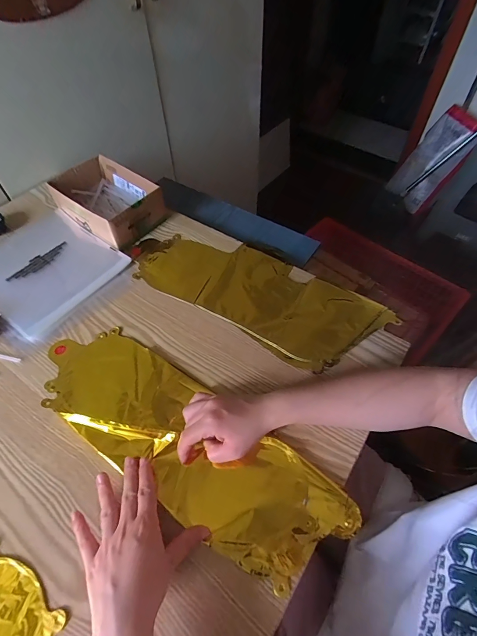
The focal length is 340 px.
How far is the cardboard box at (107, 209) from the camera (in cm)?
64.6
